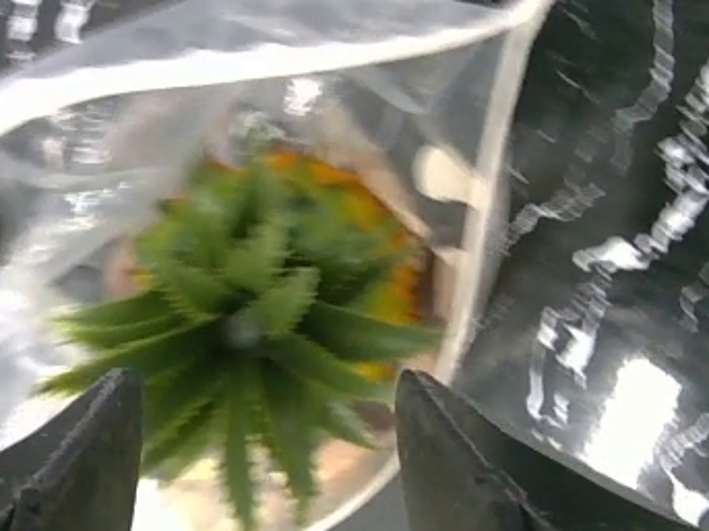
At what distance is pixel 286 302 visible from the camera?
7.42 inches

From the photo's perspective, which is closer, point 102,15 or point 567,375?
point 567,375

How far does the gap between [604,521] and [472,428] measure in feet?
0.107

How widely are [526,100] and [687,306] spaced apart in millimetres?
98

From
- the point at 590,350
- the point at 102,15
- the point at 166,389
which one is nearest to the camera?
the point at 166,389

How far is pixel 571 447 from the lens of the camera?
12.80 inches

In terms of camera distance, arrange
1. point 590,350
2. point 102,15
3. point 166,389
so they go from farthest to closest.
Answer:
1. point 102,15
2. point 590,350
3. point 166,389

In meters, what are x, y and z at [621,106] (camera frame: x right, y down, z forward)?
(0.098, -0.059, 0.310)

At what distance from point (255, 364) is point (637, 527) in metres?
0.123

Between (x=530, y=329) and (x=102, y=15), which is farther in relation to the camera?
(x=102, y=15)

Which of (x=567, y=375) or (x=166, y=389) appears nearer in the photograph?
(x=166, y=389)

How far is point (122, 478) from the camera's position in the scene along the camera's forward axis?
126 mm

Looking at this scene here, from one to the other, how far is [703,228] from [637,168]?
32 millimetres

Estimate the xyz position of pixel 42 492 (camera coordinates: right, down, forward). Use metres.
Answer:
(-0.035, 0.025, 0.086)

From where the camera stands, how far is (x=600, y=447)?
1.053ft

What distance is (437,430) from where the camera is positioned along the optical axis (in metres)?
0.115

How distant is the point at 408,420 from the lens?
0.451 ft

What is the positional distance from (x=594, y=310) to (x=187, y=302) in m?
0.183

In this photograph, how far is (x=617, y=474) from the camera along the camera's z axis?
31.9 centimetres

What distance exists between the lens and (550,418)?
327 mm

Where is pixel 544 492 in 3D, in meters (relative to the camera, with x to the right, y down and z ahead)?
(0.021, 0.025, 0.090)

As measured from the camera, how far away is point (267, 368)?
0.191 metres

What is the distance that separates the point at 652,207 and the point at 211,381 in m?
0.192
